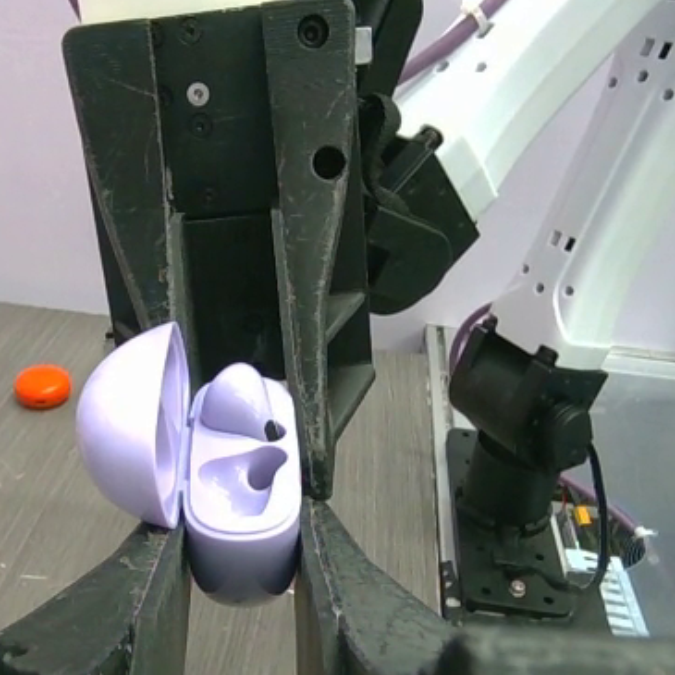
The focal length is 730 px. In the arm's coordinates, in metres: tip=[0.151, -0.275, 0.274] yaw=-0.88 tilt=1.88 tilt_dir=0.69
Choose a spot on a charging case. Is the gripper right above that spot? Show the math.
Charging case: at (161, 465)
Spot straight below the gripper: (235, 511)
Gap right in the picture ≈ -0.012 m
Gap up in the picture ≈ -0.020 m (measured parallel to the ground, though from here the point appears above the landing spot)
Picture right, in the arm's axes = (cos(yaw), sin(yaw)) = (cos(-0.88), sin(-0.88)) = (0.637, -0.771)
Picture up, in the arm's axes = (-sin(yaw), cos(yaw)) = (0.771, 0.637)
Move = gap right · picture right + gap up · picture up = -0.012 · (0.637, -0.771) + (-0.020) · (0.771, 0.637) = (-0.023, -0.003) m
Goal = tip + move = (0.151, -0.275) + (-0.023, -0.003) = (0.128, -0.278) m
Distance to move = √((-0.023)² + (-0.003)²) = 0.023 m
Lined up (within 0.02 m)? 0.023 ≥ 0.02, so no
